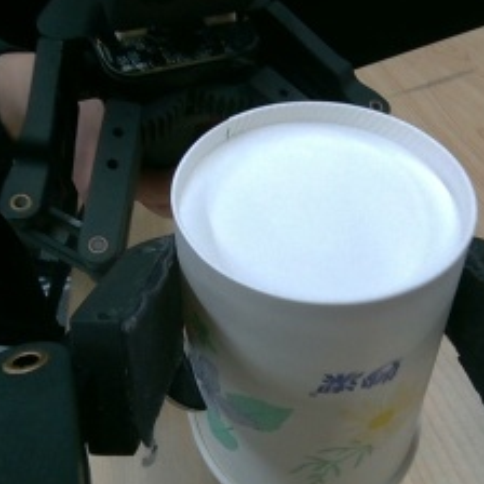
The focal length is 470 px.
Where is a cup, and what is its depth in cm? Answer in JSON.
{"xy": [325, 202], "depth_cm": 8.4}
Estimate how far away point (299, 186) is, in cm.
8.6
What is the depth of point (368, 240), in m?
0.078
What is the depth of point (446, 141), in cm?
38.0
